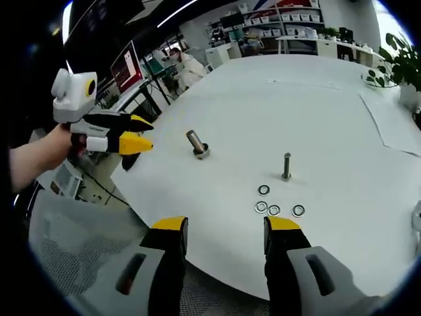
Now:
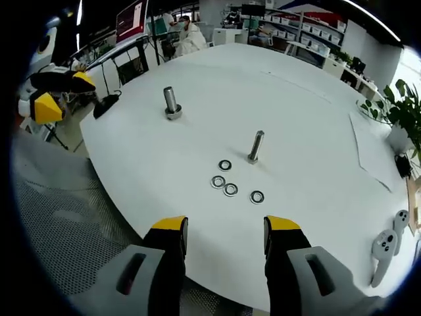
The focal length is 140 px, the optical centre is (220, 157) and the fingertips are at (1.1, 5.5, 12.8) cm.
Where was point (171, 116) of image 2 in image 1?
[201, 156]
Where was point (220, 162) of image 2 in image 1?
[259, 188]
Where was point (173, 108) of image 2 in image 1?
[201, 149]
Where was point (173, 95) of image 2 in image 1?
[197, 137]
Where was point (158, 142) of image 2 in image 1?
[196, 183]
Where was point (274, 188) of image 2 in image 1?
[312, 198]
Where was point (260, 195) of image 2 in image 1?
[301, 208]
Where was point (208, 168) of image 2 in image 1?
[249, 197]
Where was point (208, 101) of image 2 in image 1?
[230, 131]
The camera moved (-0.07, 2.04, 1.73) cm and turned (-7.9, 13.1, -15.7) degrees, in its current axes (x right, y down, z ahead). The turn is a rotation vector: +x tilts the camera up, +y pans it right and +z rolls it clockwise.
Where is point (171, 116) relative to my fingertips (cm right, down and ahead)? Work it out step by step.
Same point in image 1: (201, 156)
Lens distortion: too large to triangulate
Depth: about 26.1 cm
Right of the camera: about -10.0 cm
Down from the camera: about -8.2 cm
From the fingertips = (right, down, depth) - fingertips = (-10.0, -8.2, 26.1) - (1.1, 5.5, 12.8) = (-11.1, -13.7, 13.3) cm
Between the fingers? no
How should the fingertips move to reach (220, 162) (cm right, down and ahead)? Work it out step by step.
Same point in image 1: (259, 188)
Lens distortion: too large to triangulate
Depth: about 21.0 cm
Right of the camera = (x - centre x) * depth / focal length = (220 - 220) * 21.0 / 140 = 0.0 cm
Down from the camera = (y - centre y) * depth / focal length = (162 - 157) * 21.0 / 140 = 0.8 cm
From the fingertips = (right, down, depth) - fingertips = (0.0, 0.8, 21.0) - (1.1, 5.5, 12.8) = (-1.1, -4.7, 8.2) cm
Between the fingers? no
